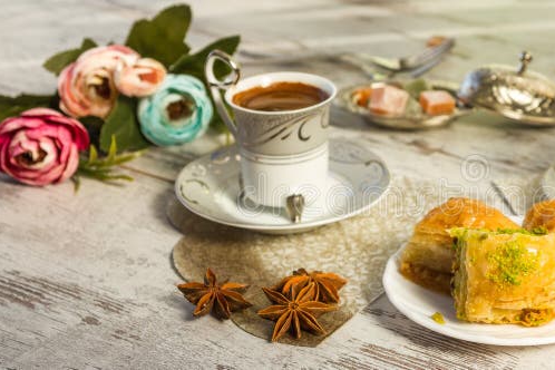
Which is bigger, really: the white porcelain coffee cup at (276, 137) or the metal fork at (371, 61)?
A. the metal fork
B. the white porcelain coffee cup
A
Across, is the metal fork at (371, 61) bigger than 3 cm?
A. Yes
B. No
B
The white porcelain coffee cup at (276, 137) — how wide is it in reality?
A. 12.5 cm
B. 6.4 cm
C. 24.6 cm
D. 48.3 cm
B
quick check: the layered phyllo pastry at (510, 275) or the metal fork at (371, 61) closer to cam?
A. the metal fork
B. the layered phyllo pastry
B
Please compute the straight-line distance between the white porcelain coffee cup at (276, 137) and the metal fork at (371, 61).
A. 15.9 cm
B. 26.6 cm
B
Of the silver tray lid and the white porcelain coffee cup at (276, 137), which one is farther from the camera?
A. the white porcelain coffee cup
B. the silver tray lid
B
Checking: how far is the white saucer at (515, 334) from my camera right now?
A. 63.1 cm
B. 31.0 cm
A
